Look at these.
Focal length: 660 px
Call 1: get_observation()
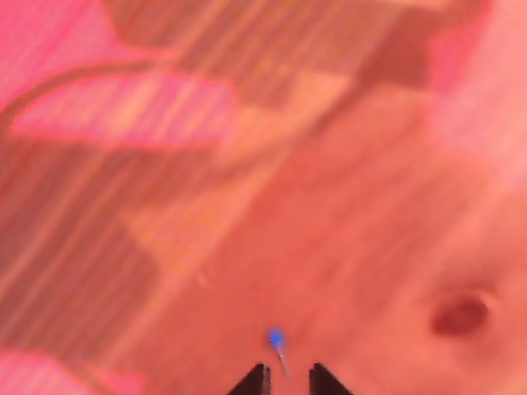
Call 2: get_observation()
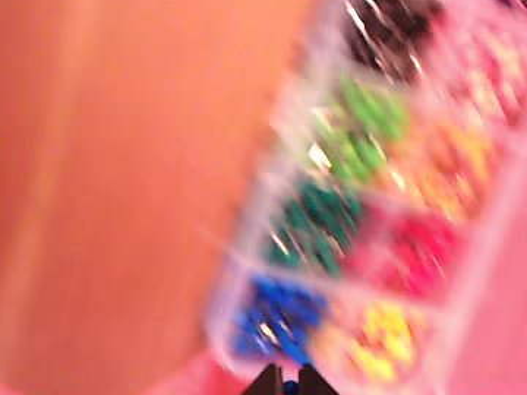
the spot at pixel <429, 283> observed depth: 7 inches
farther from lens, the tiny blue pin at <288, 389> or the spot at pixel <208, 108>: the spot at pixel <208, 108>
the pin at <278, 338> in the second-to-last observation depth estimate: 7 inches
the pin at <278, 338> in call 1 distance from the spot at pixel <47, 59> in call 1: 4 inches
